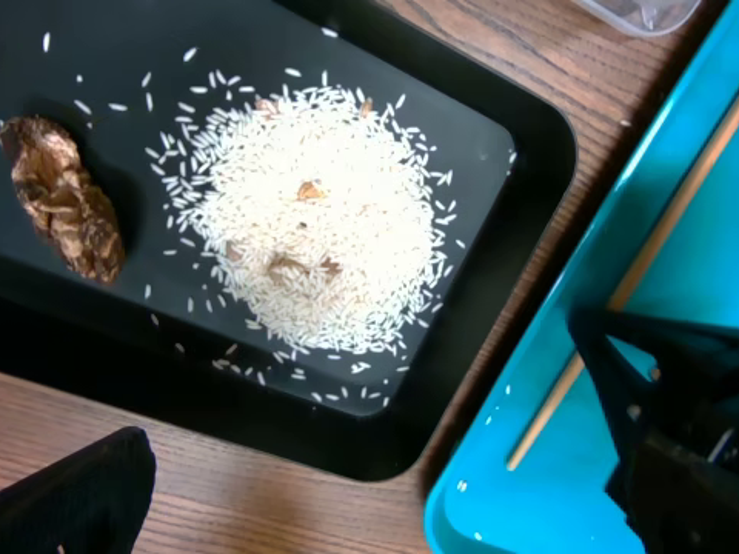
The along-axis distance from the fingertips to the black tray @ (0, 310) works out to 0.119 m.
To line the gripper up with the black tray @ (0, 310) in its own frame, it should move 0.173 m left and 0.036 m down.
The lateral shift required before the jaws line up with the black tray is 0.173 m left.
